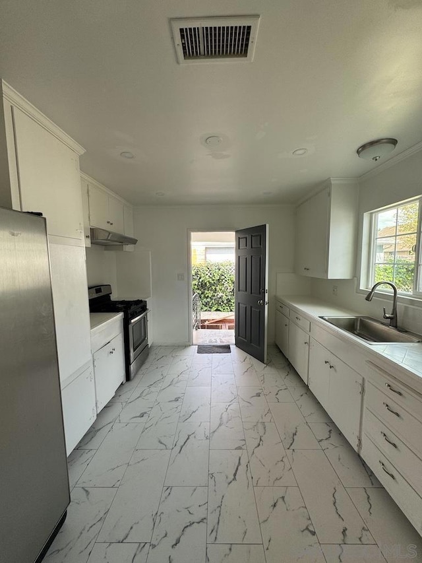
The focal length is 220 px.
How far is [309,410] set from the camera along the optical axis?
216cm

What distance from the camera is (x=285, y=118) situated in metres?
1.39

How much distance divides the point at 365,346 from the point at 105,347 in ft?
7.38

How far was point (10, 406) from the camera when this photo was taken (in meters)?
0.90

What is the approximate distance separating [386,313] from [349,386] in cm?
89

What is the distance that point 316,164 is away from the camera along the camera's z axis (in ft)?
6.93

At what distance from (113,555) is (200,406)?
119 cm

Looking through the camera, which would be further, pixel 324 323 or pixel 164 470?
pixel 324 323

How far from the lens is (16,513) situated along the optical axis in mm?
919

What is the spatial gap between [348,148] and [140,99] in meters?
1.63

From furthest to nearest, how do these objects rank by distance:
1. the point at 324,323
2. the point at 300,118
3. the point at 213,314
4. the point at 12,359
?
1. the point at 213,314
2. the point at 324,323
3. the point at 300,118
4. the point at 12,359

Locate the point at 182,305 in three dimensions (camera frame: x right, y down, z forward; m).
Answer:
(-0.50, 0.42, 3.76)

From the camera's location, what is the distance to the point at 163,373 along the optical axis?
9.51 feet

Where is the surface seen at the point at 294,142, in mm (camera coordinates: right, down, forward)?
(647, -1080, 1686)

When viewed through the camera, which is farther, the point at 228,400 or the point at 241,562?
the point at 228,400

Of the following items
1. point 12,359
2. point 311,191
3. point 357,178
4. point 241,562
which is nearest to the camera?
point 12,359

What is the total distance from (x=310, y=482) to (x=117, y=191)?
3.46 metres

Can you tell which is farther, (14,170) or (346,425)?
(346,425)

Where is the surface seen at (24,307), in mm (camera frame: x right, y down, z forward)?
(-833, 117, 968)

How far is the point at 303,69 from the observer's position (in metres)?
1.03

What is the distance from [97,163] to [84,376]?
6.19 feet

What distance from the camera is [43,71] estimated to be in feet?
3.39

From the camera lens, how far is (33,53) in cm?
95
